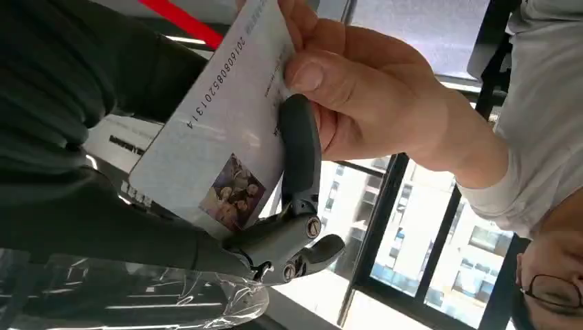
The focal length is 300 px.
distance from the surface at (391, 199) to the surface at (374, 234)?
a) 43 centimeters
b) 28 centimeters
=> a
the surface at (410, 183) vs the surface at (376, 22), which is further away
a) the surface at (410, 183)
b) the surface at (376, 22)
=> a
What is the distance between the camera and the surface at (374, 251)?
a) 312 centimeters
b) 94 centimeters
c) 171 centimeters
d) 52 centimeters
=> a
